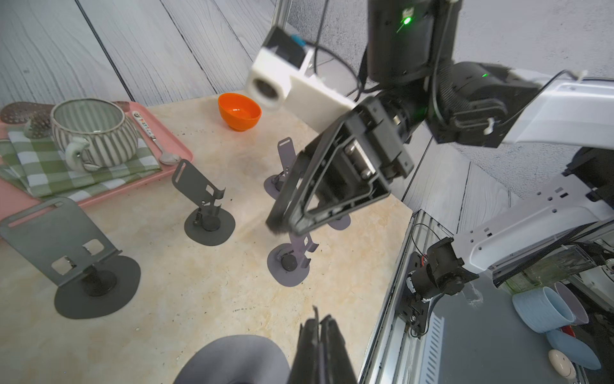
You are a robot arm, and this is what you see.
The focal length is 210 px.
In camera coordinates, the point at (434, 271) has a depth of 18 inches.
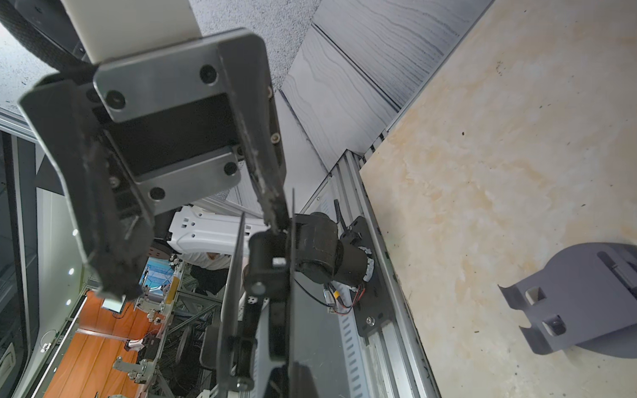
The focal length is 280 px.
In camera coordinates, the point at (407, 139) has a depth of 20 inches.
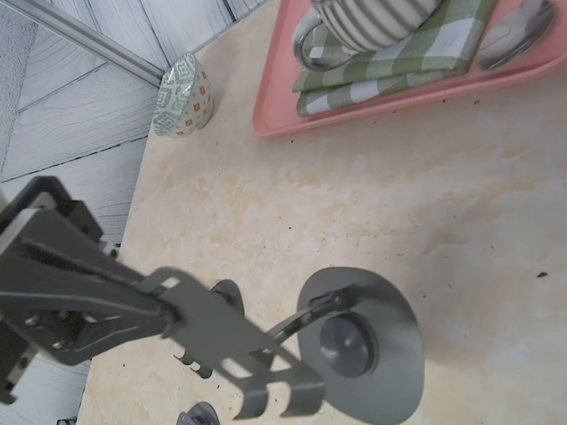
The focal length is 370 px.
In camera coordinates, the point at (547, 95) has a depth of 10 inches.
